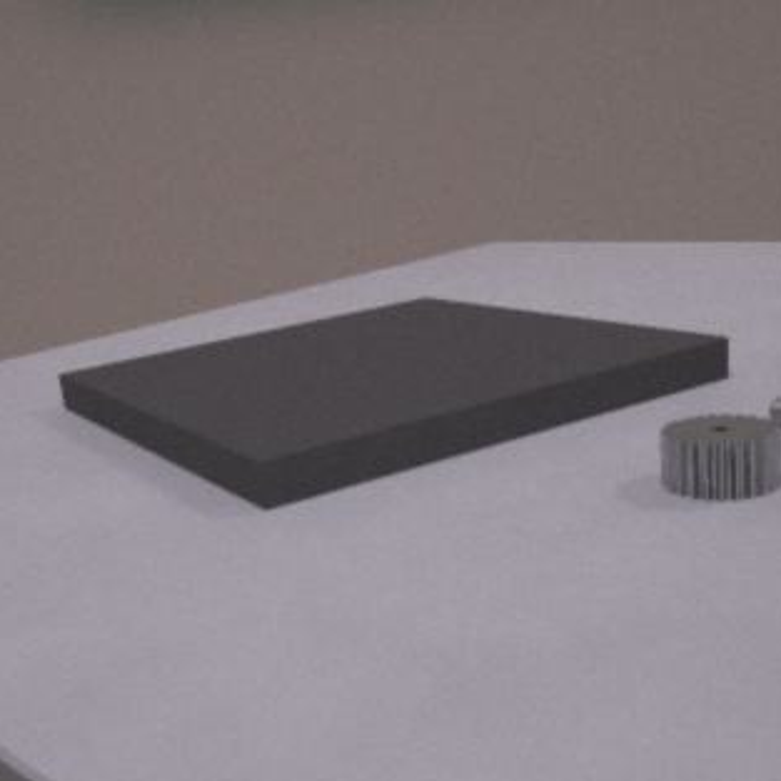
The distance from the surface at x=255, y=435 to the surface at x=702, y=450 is 18.0 centimeters.
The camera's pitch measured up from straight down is 77 degrees.
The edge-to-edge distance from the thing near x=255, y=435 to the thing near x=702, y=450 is 8.3 centimeters.
